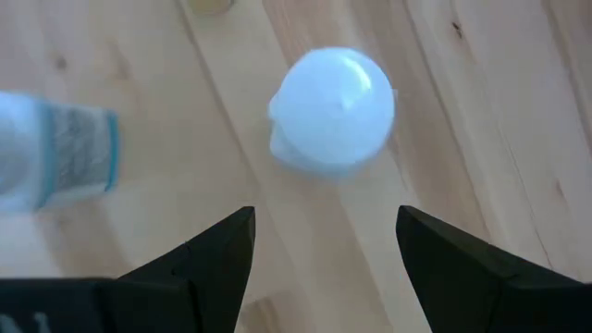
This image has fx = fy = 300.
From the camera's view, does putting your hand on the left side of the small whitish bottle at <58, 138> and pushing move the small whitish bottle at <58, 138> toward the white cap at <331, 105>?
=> yes
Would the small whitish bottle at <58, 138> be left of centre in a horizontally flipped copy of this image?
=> no
